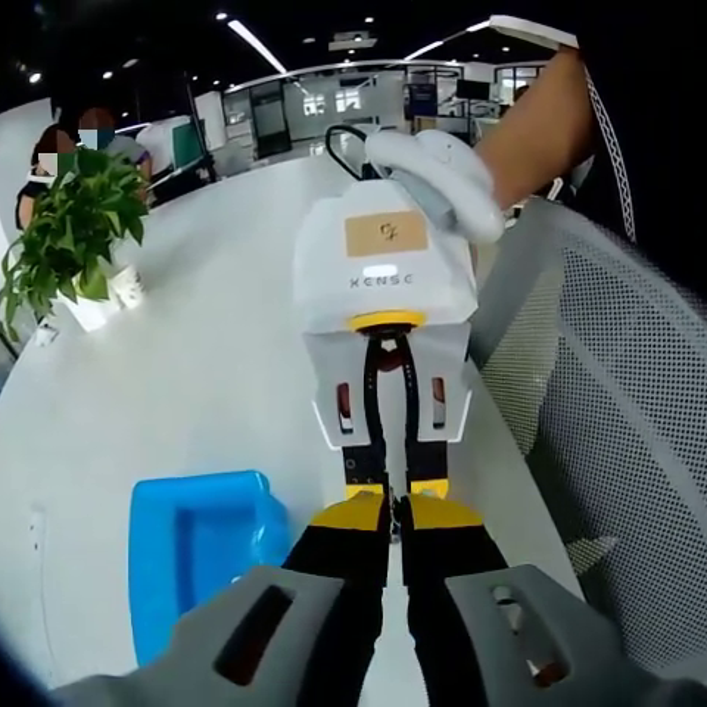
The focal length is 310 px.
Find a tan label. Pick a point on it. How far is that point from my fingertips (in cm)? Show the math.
Where the fingertips would meet: at (400, 499), depth ≈ 11.6 cm
Tan label: at (395, 231), depth ≈ 9.3 cm
Ahead = object depth − fingertip depth = 9.3 − 11.6 = -2.3 cm
Right of the fingertips ≈ -0.2 cm
Down from the fingertips ≈ -9.7 cm
Total distance = √(ahead² + right² + down²) = √((-2.3)² + (-0.2)² + (-9.7)²) = 10.0 cm
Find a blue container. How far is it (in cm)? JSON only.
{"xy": [199, 529], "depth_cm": 18.5}
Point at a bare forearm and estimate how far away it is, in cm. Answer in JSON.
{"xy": [539, 140], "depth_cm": 18.4}
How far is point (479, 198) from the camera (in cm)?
9.2
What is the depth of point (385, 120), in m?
3.954
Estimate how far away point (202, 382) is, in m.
0.298
